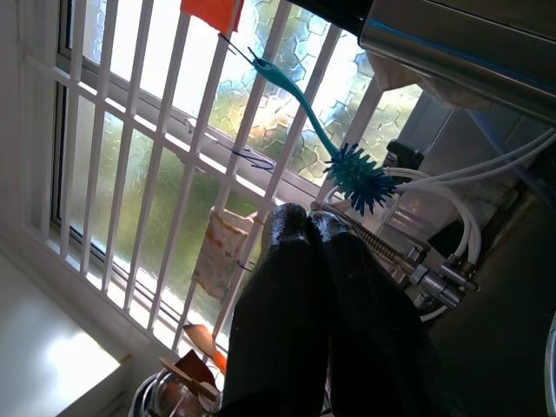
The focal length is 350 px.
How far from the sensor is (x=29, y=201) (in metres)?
1.15

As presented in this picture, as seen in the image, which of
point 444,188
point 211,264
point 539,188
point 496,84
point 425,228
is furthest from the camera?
point 211,264

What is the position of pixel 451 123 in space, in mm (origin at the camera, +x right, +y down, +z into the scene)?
(249, -113, 487)

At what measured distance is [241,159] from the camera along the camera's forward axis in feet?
2.37

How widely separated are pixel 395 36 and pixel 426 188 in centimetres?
25.3

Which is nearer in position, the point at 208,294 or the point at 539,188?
the point at 539,188

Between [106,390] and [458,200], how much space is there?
3.585 feet

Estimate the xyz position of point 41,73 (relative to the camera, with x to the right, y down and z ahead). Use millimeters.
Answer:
(-642, -358, 949)

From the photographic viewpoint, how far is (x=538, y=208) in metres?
0.43

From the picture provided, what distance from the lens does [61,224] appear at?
1.11m

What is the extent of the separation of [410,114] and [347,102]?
0.11 m

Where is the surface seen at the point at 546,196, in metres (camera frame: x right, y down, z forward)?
(0.321, -0.008, 0.406)

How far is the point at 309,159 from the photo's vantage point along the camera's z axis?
69.5 cm

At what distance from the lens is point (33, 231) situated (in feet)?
3.85

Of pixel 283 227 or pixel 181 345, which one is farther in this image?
pixel 181 345

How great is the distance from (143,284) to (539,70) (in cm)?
102.7

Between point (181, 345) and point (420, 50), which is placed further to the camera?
point (181, 345)

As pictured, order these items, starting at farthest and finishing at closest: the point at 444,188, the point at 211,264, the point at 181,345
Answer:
1. the point at 181,345
2. the point at 211,264
3. the point at 444,188

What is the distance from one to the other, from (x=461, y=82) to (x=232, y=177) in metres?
0.52

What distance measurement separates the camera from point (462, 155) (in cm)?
48.8

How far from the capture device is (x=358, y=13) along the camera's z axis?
31.0cm

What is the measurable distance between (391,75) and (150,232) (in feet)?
2.51

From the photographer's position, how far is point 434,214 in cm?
54.3
